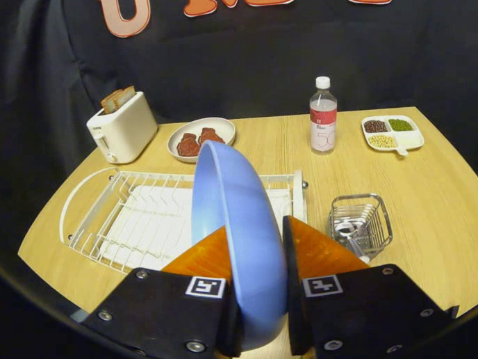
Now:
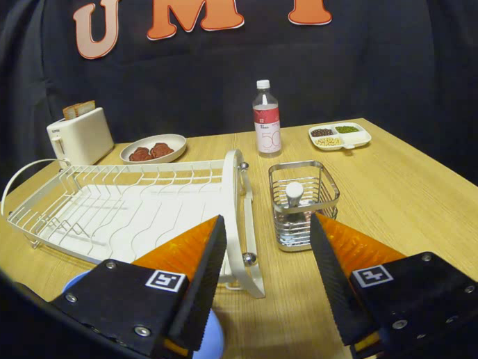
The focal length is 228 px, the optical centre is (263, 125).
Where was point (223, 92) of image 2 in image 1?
[273, 72]
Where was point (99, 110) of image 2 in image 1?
[140, 96]
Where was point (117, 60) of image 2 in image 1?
[153, 37]
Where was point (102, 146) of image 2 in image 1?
[146, 133]
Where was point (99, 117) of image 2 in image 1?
[140, 103]
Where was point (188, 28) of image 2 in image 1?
[230, 4]
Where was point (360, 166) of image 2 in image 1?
[409, 175]
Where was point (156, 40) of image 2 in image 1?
[195, 17]
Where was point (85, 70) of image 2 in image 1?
[118, 48]
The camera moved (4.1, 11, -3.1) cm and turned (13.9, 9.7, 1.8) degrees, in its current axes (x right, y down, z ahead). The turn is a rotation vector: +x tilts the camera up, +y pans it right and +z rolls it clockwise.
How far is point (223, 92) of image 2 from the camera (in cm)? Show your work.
Match in image 1: (273, 72)
Lens distortion: too large to triangulate
Estimated depth ≈ 74.7 cm
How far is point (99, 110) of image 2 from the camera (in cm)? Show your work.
Match in image 1: (140, 96)
Lens distortion: too large to triangulate
Estimated depth ≈ 57.1 cm
